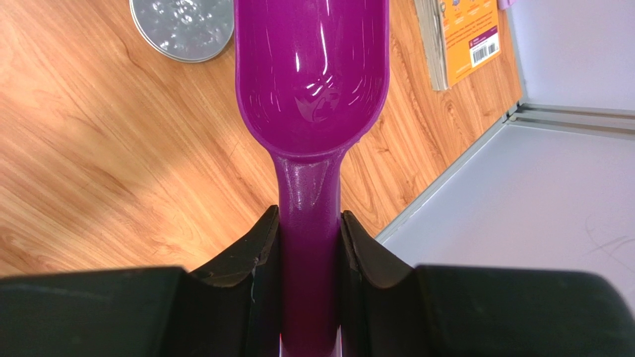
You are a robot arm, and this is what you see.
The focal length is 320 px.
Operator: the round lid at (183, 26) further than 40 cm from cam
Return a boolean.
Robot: false
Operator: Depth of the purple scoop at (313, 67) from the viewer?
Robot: 11.7 cm
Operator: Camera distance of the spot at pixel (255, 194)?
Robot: 36.2 cm
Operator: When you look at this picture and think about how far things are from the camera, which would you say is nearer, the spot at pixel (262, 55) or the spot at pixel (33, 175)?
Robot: the spot at pixel (262, 55)
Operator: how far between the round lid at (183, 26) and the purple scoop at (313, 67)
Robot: 22.5 cm
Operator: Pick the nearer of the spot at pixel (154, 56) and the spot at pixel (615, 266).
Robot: the spot at pixel (154, 56)
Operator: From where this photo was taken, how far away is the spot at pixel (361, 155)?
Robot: 41.6 cm
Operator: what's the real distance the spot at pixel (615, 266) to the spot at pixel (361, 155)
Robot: 30.3 cm
